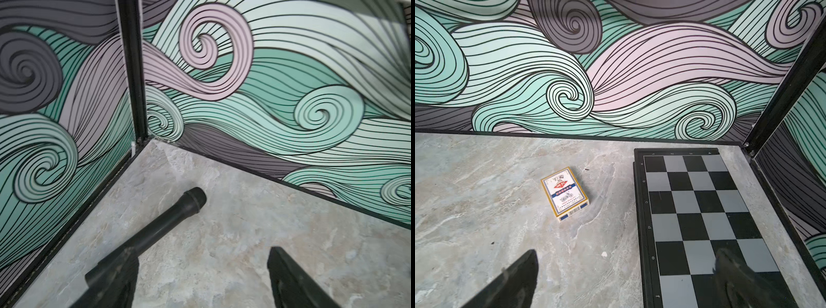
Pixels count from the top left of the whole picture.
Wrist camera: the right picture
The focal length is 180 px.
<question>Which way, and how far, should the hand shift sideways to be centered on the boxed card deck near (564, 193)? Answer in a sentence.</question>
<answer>The left/right gap between the gripper fingers and the boxed card deck near (564, 193) measures 11.0 cm left.</answer>
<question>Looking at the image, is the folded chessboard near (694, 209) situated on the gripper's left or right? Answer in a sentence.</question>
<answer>The folded chessboard near (694, 209) is positioned to the gripper's right.</answer>
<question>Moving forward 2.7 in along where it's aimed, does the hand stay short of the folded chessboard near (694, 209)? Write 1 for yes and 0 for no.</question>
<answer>1</answer>
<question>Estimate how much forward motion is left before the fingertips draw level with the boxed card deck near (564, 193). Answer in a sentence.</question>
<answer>In the gripper's forward direction, the gap from the tips to the boxed card deck near (564, 193) measures 19.7 cm.</answer>
